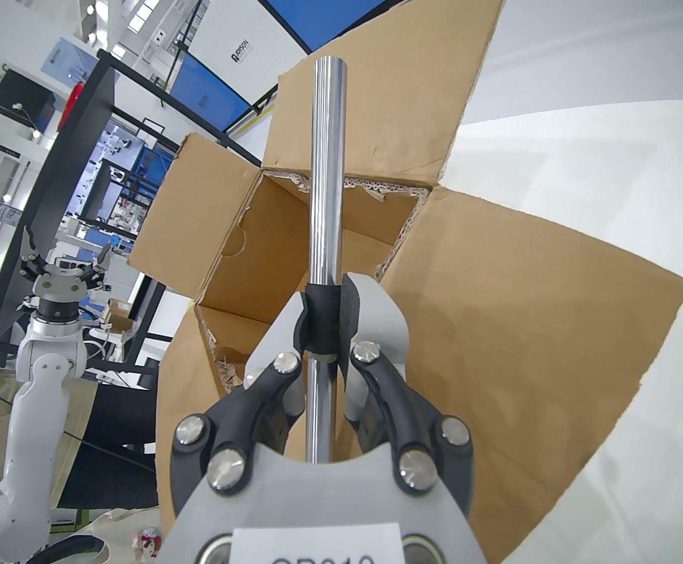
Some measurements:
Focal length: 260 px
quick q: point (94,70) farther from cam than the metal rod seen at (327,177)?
yes

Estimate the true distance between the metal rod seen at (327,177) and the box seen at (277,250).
roughly 12.2 inches

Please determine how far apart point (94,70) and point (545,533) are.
roughly 43.9 inches

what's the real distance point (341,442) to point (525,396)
roughly 3.7 inches

